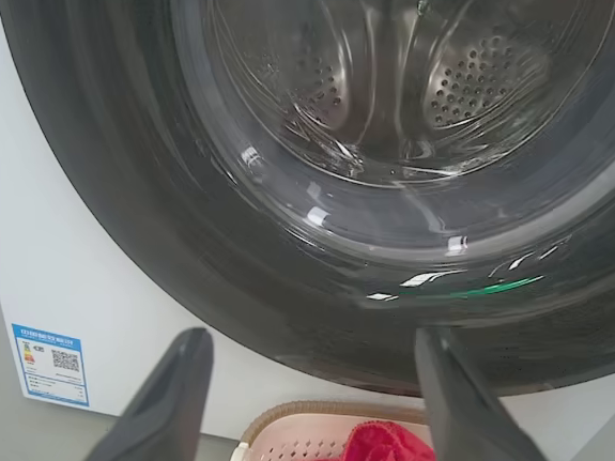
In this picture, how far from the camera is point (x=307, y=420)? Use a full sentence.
From where the picture was taken, point (x=307, y=420) is about 18.8 in away.

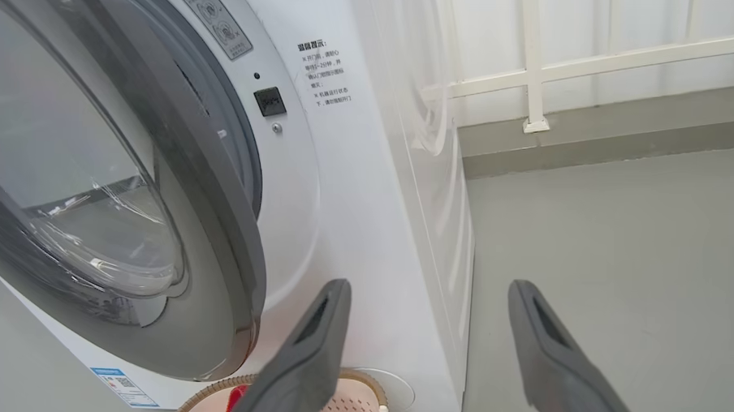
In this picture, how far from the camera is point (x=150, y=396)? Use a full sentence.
From where the picture was taken, point (x=150, y=396) is about 26.7 in away.

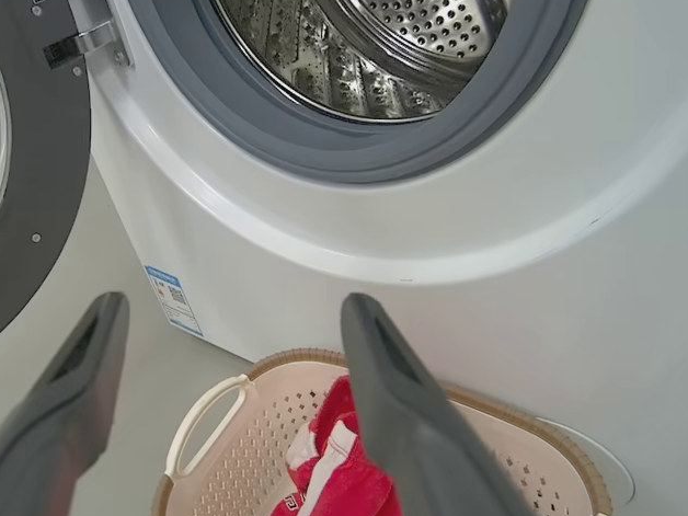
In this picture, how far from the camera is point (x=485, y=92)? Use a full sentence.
From where the picture was taken, point (x=485, y=92) is about 12.6 in away.

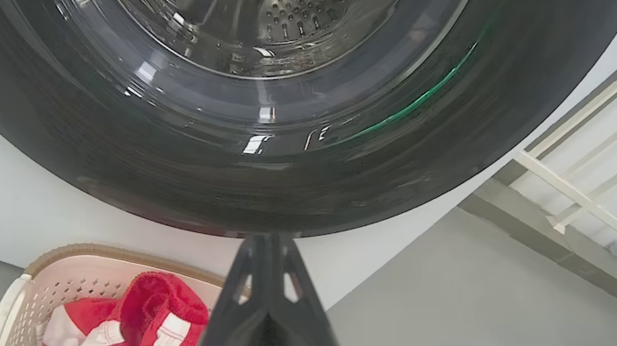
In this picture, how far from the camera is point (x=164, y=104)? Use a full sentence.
From where the picture was taken, point (x=164, y=104) is about 14.0 in away.

